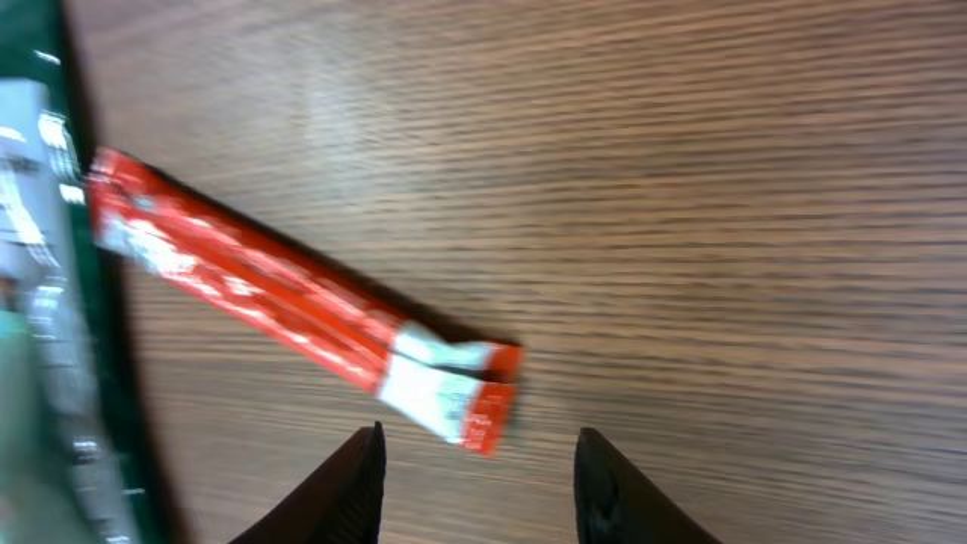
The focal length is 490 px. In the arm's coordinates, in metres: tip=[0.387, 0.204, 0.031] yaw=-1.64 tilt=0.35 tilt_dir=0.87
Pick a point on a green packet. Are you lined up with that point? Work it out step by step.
Green packet: pixel (62, 271)
Where the gripper would land: (522, 367)
Error right in the picture ≈ -0.158 m
Error up in the picture ≈ 0.017 m
Picture right, in the arm's axes = (cos(yaw), sin(yaw)) = (cos(-1.64), sin(-1.64)) = (-0.069, -0.998)
Picture up, in the arm's axes = (-sin(yaw), cos(yaw)) = (0.998, -0.069)
Move = error right × picture right + error up × picture up = -0.158 × (-0.069, -0.998) + 0.017 × (0.998, -0.069) = (0.028, 0.157) m
Goal = tip + move = (0.387, 0.204) + (0.028, 0.157) = (0.415, 0.361) m
Length of the move = √(0.028² + 0.157²) = 0.159 m
Lined up (within 0.02 m)? 0.159 ≥ 0.02, so no
